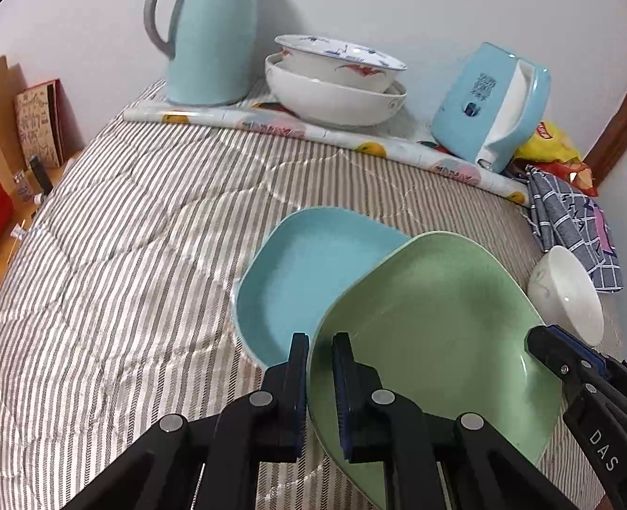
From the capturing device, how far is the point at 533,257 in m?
0.314

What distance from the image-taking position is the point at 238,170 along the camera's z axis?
28.3cm

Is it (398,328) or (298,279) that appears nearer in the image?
(398,328)

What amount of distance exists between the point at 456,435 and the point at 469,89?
0.439 meters

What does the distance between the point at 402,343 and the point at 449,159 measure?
0.983 ft

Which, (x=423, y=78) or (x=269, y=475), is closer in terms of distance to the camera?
(x=269, y=475)

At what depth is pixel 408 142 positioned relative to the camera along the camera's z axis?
34.7 cm

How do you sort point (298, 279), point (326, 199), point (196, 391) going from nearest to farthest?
point (196, 391) → point (298, 279) → point (326, 199)

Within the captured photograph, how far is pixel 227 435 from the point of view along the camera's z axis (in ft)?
0.195

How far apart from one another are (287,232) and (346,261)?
2.06 inches

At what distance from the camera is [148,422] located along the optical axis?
0.140m

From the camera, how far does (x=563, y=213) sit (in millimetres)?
297

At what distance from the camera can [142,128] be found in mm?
302

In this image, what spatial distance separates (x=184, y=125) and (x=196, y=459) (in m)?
0.361

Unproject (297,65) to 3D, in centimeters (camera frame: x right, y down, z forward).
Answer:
(-1.9, -22.4, 29.1)

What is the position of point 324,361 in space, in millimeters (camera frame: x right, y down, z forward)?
(4, 43, 111)

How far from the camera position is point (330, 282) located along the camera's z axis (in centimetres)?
21.7

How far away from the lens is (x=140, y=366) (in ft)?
0.523

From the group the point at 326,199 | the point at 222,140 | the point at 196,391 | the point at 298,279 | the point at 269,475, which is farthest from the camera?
the point at 222,140

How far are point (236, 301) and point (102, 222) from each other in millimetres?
168

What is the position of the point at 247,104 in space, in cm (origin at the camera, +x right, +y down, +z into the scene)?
(-9.4, -21.6, 37.0)

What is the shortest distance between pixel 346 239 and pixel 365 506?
0.202 metres

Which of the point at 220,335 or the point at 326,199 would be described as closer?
the point at 220,335
